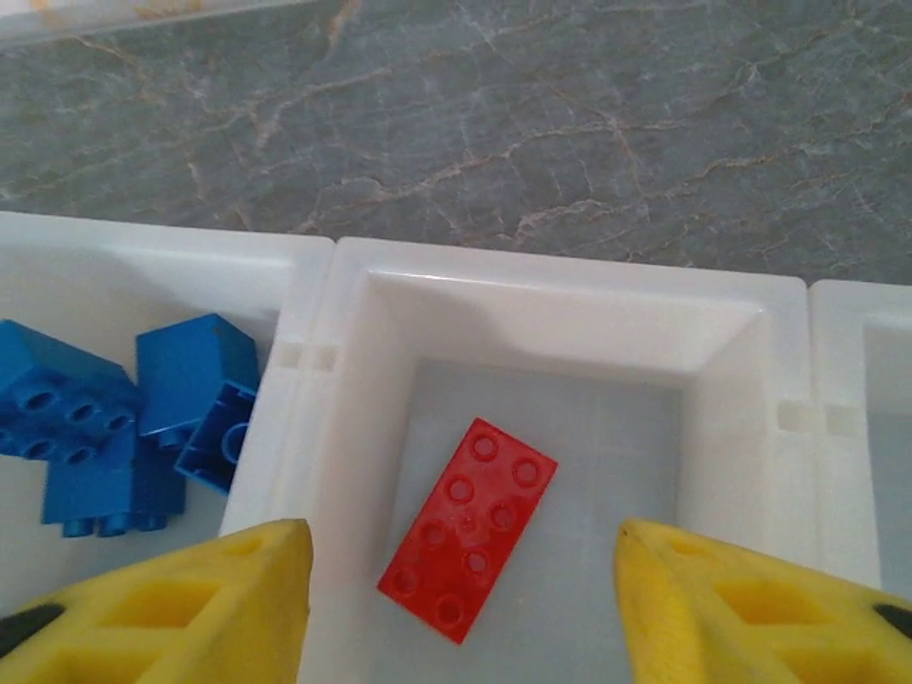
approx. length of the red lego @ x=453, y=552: 2.4 inches.
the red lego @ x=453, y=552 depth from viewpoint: 6.6 inches.
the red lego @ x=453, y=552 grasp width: 1.2 inches.
